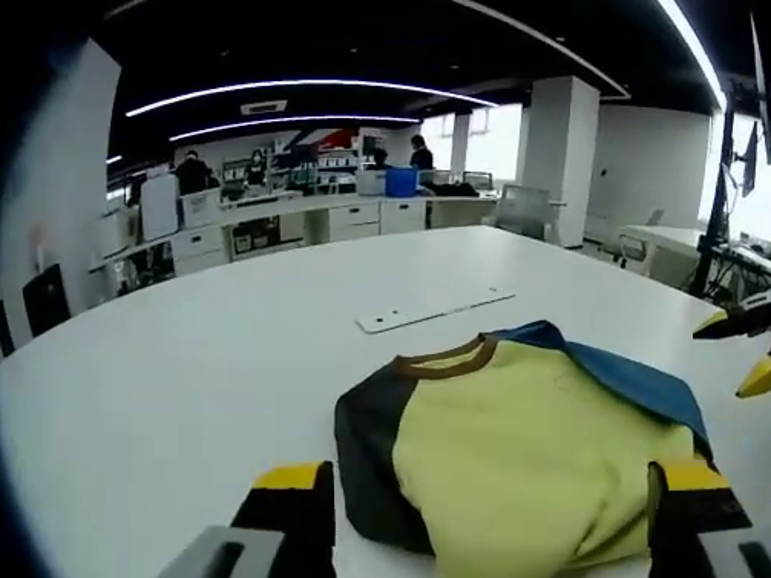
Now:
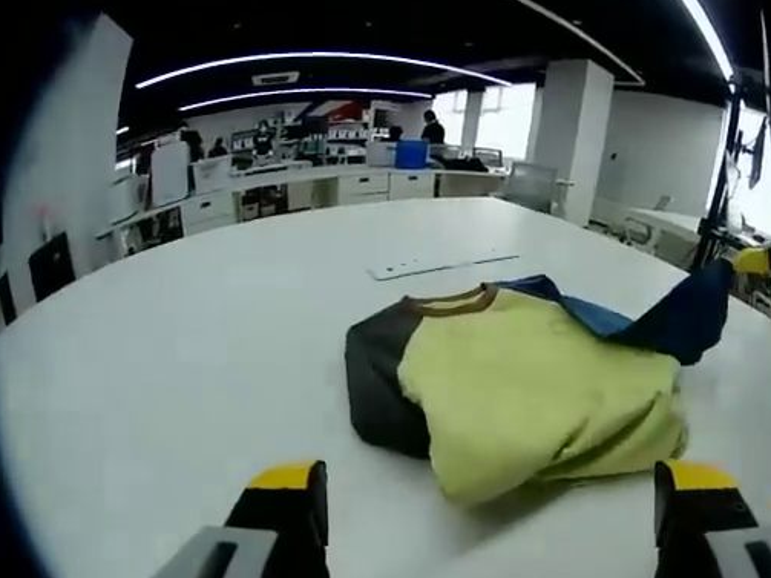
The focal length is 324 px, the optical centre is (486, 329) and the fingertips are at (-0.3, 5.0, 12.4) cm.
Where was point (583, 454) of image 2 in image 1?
[600, 546]
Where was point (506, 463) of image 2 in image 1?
[518, 563]
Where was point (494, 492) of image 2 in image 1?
out of view
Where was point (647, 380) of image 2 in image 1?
[667, 448]
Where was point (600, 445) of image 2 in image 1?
[617, 532]
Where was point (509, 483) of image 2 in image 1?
out of view
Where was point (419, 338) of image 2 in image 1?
[414, 407]
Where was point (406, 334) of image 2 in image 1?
[401, 404]
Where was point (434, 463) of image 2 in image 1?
[438, 565]
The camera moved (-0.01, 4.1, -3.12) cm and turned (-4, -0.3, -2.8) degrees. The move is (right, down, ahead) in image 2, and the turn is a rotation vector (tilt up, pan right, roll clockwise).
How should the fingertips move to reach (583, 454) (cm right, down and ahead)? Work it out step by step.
Same point in image 1: (600, 546)
Lens distortion: too large to triangulate
Depth by eye ≈ 20.5 cm
Right of the camera ≈ 6.7 cm
Down from the camera ≈ 8.7 cm
From the fingertips = (right, down, depth) - fingertips = (6.7, 8.7, 20.5) - (-0.3, 5.0, 12.4) = (7.0, 3.7, 8.1) cm
If I closed now, would that point be between the fingertips? no
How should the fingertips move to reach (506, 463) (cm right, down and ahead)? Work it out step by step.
Same point in image 1: (518, 563)
Lens distortion: too large to triangulate
Depth by eye ≈ 16.7 cm
Right of the camera ≈ 1.1 cm
Down from the camera ≈ 7.4 cm
From the fingertips = (right, down, depth) - fingertips = (1.1, 7.4, 16.7) - (-0.3, 5.0, 12.4) = (1.4, 2.4, 4.3) cm
If I closed now, would that point be between the fingertips? no
